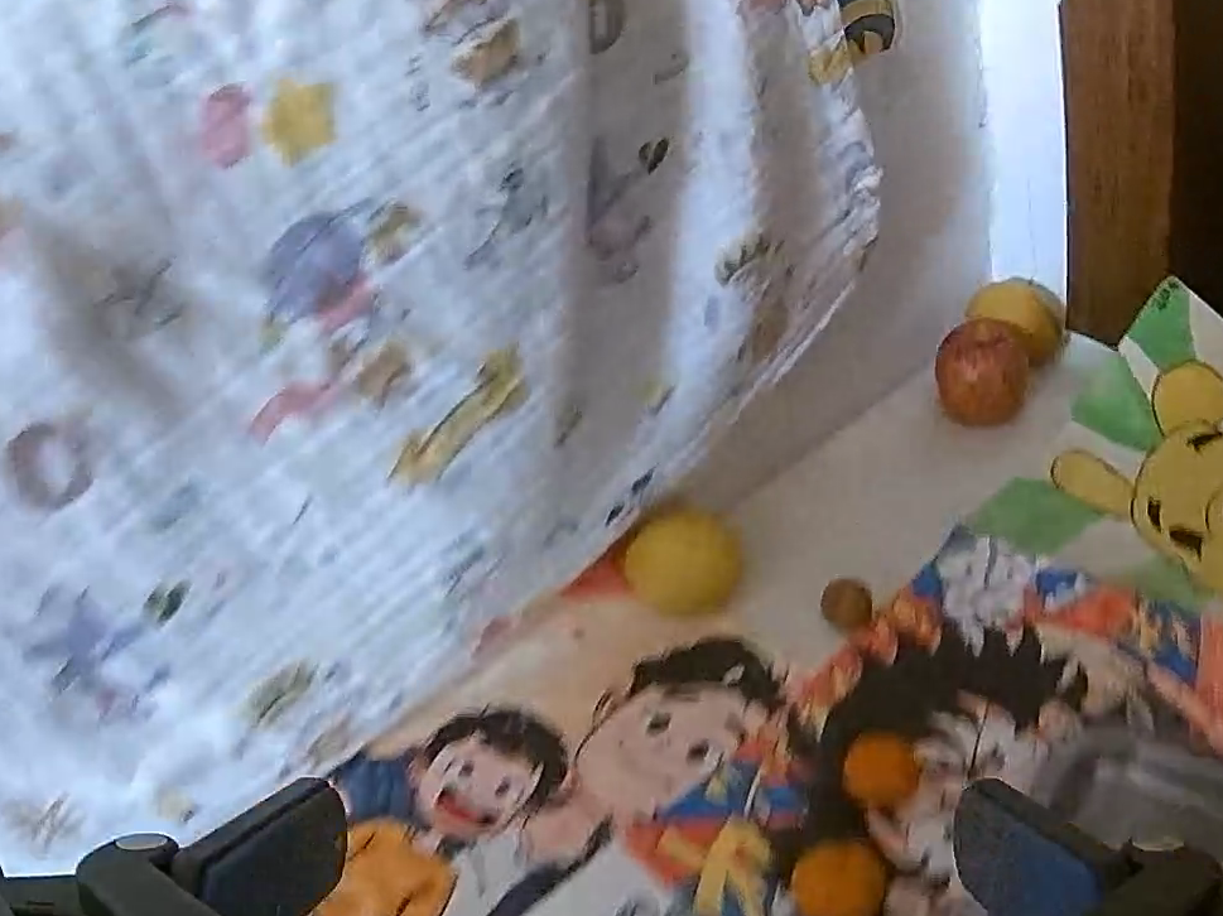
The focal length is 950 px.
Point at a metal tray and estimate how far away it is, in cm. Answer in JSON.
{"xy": [1126, 786], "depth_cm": 37.2}
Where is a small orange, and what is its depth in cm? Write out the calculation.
Position in the image: (880, 770)
Edges: (842, 770), (920, 770)
Span in pixels = 920 − 842 = 78 px
Physical span ≈ 3.4 cm
Depth = focal length × physical span ÷ span in pixels = 950 × 3.4 ÷ 78 = 41.4 cm
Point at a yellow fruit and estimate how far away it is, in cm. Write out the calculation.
Position in the image: (684, 564)
Edges: (622, 562), (741, 562)
Span in pixels = 741 − 622 = 119 px
Physical span ≈ 6.2 cm
Depth = focal length × physical span ÷ span in pixels = 950 × 6.2 ÷ 119 = 49.5 cm
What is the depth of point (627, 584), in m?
0.53
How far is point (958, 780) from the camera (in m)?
0.40
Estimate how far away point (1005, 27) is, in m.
0.51
